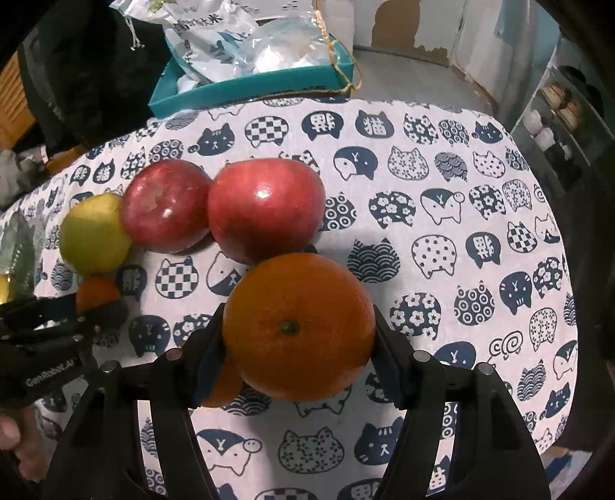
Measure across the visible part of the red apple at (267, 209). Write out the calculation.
Physical size ≈ 6.7 cm
Opposite edges: (209, 217), (324, 202)
Size in the image = √((324 − 209)² + (217 − 202)²) = 116 px
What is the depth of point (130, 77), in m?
0.342
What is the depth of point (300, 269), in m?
0.091
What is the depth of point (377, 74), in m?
0.905
